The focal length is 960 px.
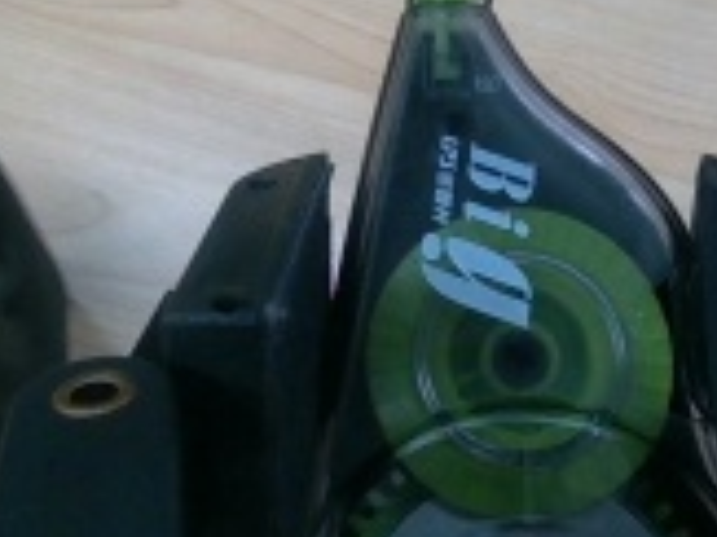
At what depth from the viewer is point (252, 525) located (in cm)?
7.9

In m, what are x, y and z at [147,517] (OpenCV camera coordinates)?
(-0.012, 0.015, 0.059)

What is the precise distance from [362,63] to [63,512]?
193 mm

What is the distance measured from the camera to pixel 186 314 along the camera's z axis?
7.5 cm

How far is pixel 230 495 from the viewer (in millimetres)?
78

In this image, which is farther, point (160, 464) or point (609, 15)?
point (609, 15)

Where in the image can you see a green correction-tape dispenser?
(508,393)

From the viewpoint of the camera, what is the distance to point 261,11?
0.827 feet

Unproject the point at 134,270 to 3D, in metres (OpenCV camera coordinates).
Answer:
(-0.050, 0.000, 0.221)

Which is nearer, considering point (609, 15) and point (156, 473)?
point (156, 473)

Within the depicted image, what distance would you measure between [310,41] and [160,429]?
190 mm

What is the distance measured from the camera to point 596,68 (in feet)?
0.756

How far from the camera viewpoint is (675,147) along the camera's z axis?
217 millimetres

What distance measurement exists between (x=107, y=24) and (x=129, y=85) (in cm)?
2.3

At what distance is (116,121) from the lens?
0.241 m

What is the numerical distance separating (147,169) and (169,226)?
18 mm

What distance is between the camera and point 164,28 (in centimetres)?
25.3
